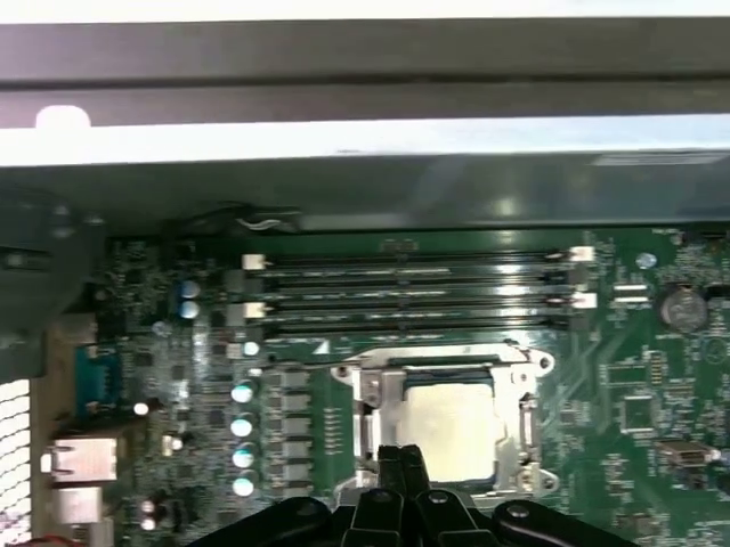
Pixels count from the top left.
Measured in 3D, the distance from point (449, 414) to the cover at (372, 405) is 3.5 centimeters.
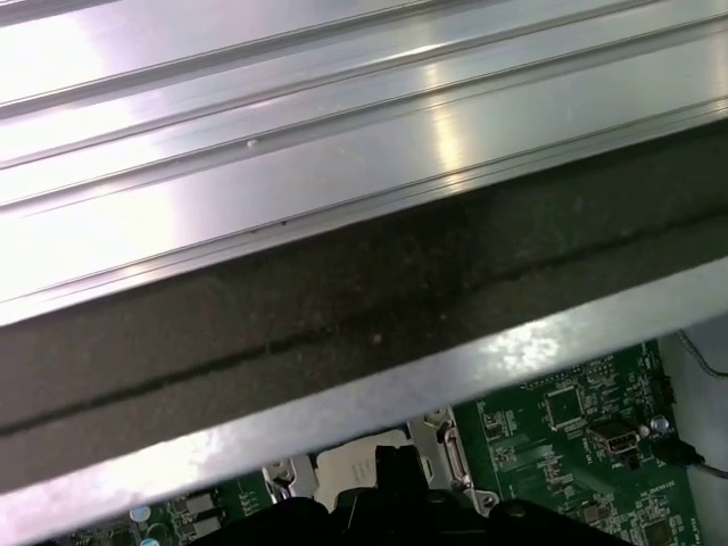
Measured in 3D, the distance from the cpu at (347, 461) to point (509, 159) is 15.3 centimeters.
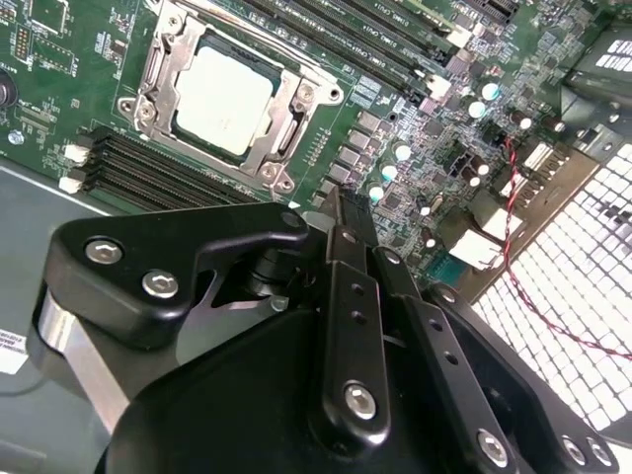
Measured in 3D, the distance from the cpu at (225, 100) to the thin locking lever at (266, 43) is 3.3 centimeters.
